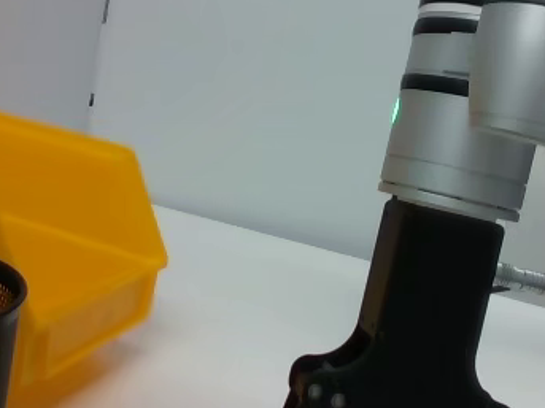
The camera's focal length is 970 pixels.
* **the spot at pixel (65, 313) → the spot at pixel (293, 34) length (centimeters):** 44.9
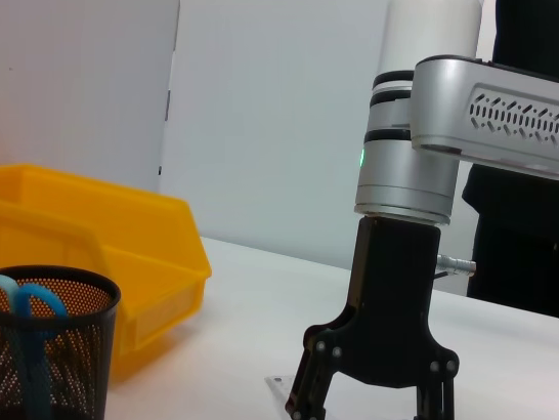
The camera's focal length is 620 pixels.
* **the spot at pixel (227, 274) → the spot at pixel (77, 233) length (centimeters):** 32.7
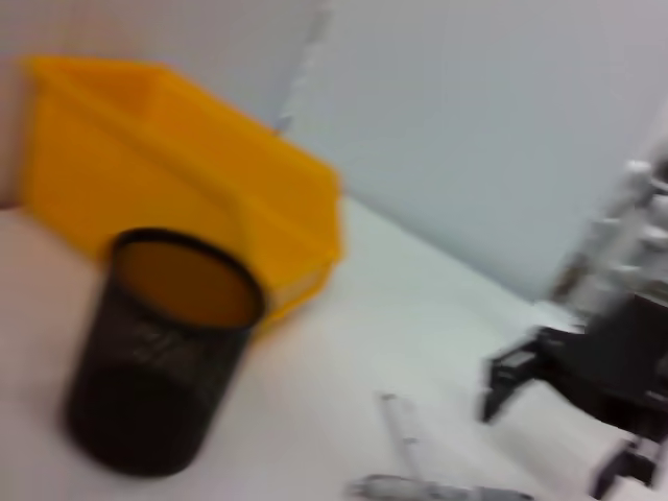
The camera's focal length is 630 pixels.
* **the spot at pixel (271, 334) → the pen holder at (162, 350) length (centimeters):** 21.1
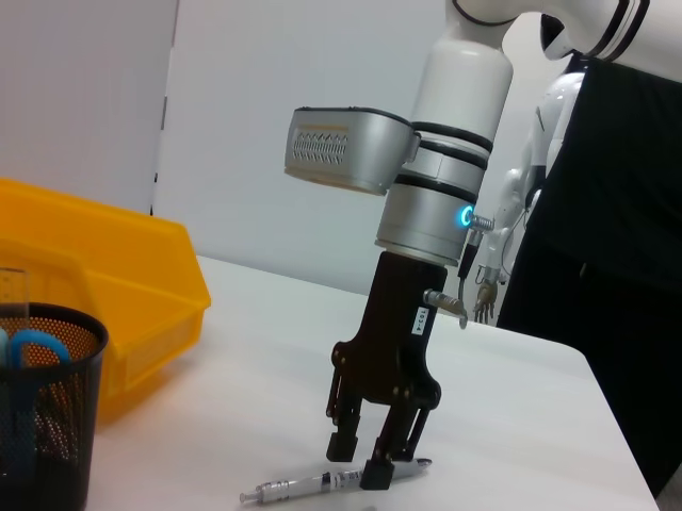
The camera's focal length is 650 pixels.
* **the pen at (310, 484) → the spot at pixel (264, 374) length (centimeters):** 16.8
